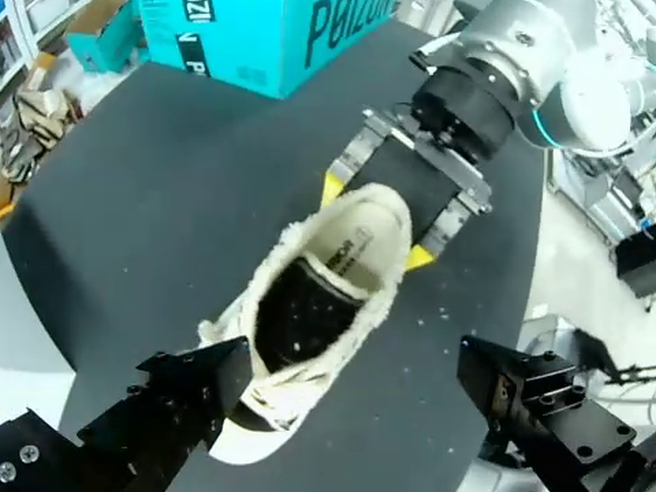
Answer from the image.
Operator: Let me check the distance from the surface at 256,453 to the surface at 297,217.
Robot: 21.3 cm.
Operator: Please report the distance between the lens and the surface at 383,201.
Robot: 24.5 cm.
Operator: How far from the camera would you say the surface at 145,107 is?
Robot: 30.5 cm.
